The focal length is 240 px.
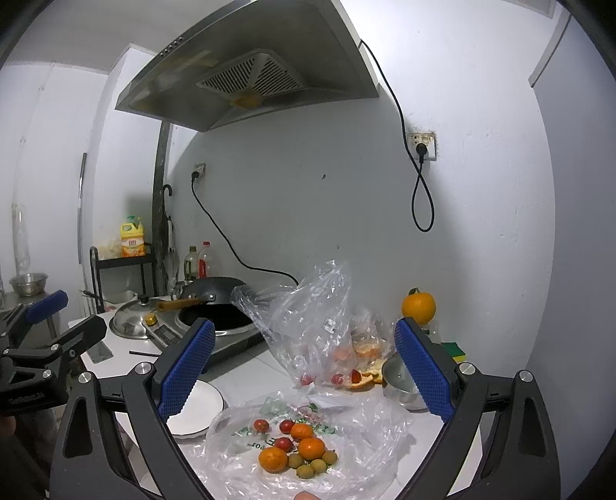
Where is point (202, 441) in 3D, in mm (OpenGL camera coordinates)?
(-180, -335, -286)

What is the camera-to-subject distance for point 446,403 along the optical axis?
6.0 centimetres

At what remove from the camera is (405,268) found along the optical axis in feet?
2.25

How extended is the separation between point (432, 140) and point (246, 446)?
0.90 m

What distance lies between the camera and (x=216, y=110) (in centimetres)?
88.6

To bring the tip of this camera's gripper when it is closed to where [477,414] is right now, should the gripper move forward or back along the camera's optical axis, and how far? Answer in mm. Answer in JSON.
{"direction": "back", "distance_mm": 84}

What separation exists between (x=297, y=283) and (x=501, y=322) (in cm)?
72.2

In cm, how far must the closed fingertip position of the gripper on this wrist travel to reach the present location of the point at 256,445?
35.9

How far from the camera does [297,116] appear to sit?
81.2 cm

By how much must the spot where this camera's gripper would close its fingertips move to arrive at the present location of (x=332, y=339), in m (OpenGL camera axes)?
(0.061, -0.164, -0.384)

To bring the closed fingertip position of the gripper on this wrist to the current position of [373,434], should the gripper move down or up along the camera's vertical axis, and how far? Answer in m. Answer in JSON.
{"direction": "down", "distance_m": 0.259}

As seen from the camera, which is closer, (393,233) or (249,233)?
(393,233)

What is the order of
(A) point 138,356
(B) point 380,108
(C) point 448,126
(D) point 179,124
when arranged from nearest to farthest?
(A) point 138,356 < (C) point 448,126 < (B) point 380,108 < (D) point 179,124

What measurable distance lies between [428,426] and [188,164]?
1444 millimetres

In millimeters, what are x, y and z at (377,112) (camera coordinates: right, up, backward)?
(245, 471, -679)

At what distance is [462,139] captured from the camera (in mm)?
562

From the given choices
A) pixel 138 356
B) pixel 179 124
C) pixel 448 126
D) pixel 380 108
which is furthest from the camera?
pixel 179 124

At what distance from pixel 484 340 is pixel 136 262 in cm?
157.7

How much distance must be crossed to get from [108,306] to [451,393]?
136.3 cm

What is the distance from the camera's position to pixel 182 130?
115.7 centimetres

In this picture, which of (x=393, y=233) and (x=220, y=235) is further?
(x=220, y=235)

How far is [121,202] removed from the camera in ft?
3.42

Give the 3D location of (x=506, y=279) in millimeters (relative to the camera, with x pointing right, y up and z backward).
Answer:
(621, -86, -530)

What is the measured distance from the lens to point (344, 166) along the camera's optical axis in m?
0.75

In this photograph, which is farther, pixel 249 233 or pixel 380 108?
pixel 249 233

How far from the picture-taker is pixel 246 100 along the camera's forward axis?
0.70 m

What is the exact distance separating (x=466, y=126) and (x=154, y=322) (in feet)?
3.75
